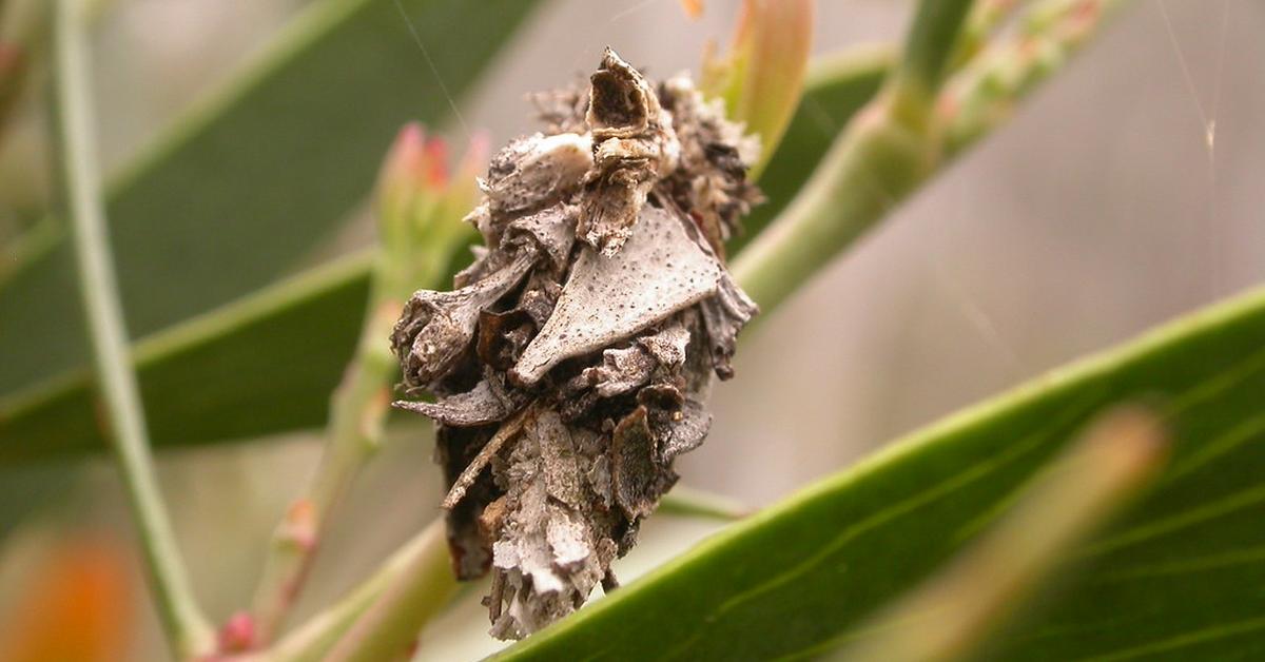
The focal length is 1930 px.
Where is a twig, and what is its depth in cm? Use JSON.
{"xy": [333, 467], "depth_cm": 7.4}
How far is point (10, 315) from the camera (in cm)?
10.1
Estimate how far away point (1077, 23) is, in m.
0.078
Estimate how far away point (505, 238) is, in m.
0.056
